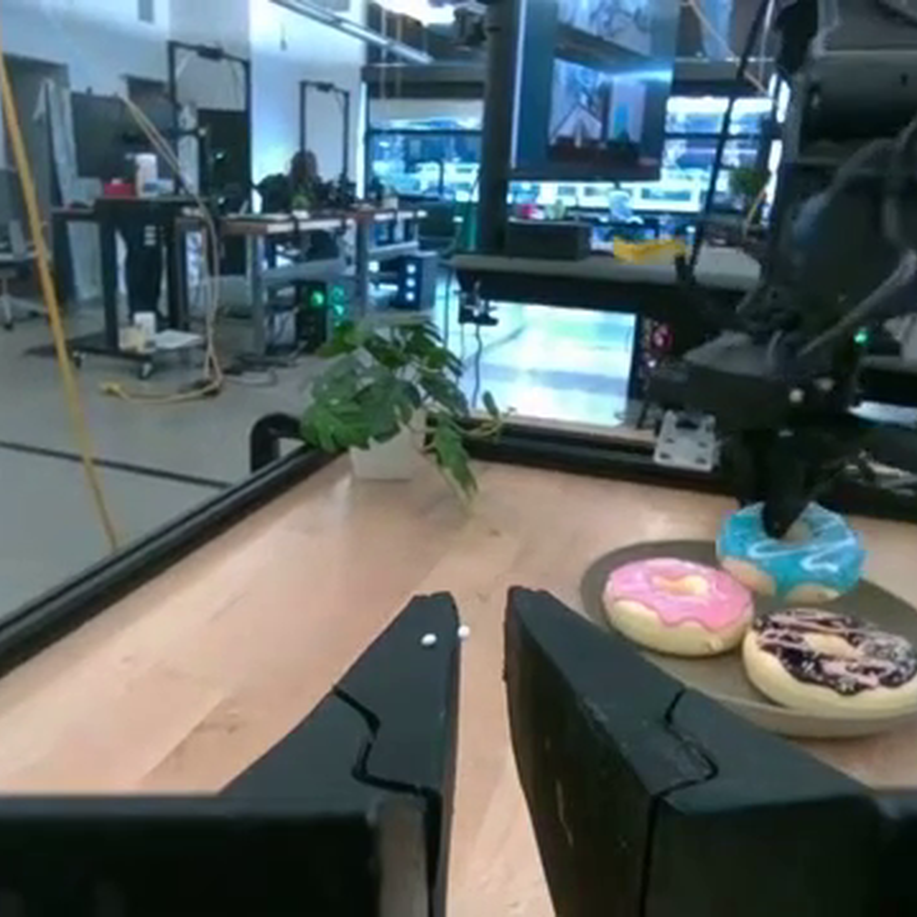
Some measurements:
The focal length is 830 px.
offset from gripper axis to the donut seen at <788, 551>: Right by 21.2cm, then down by 15.0cm
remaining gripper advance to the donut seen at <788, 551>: 32.8cm
